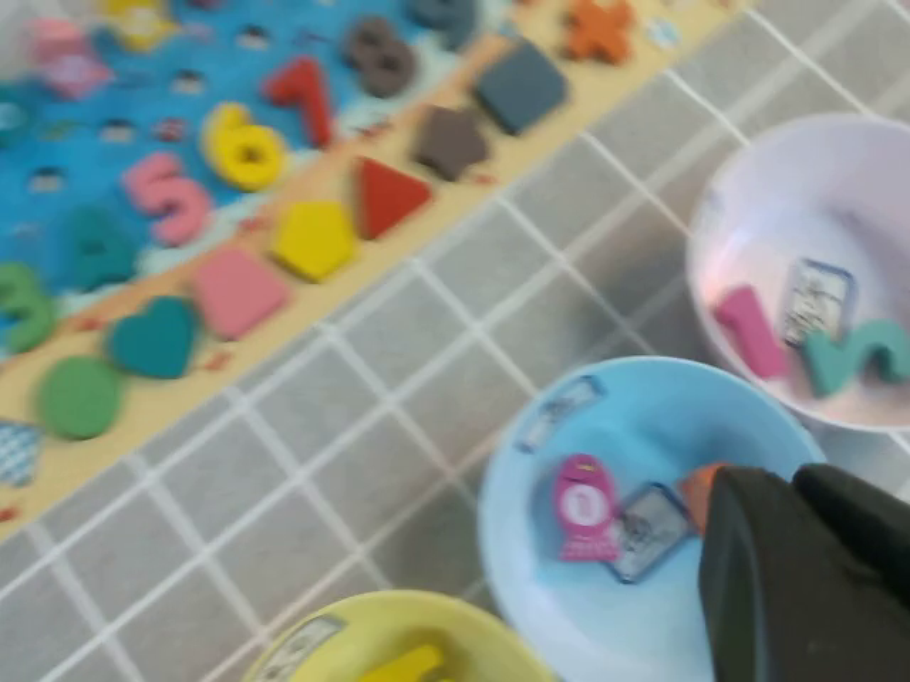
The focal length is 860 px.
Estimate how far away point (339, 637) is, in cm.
30.7
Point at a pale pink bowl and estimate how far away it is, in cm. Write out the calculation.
Location: (796, 185)
Endpoints: (798, 120), (798, 411)
Size in pixels = 411 - 120 = 291 px
True size ≈ 11.5 cm
Distance from the camera = focal length * true size / size in pixels = 860 * 11.5 / 291 = 34.0 cm
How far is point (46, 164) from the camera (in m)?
0.41
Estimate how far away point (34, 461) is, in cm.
36.4
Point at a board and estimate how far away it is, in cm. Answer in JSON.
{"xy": [307, 179], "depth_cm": 39.6}
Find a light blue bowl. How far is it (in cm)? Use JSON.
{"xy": [626, 425], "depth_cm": 33.7}
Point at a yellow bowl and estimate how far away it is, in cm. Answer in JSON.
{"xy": [398, 640], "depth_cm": 31.9}
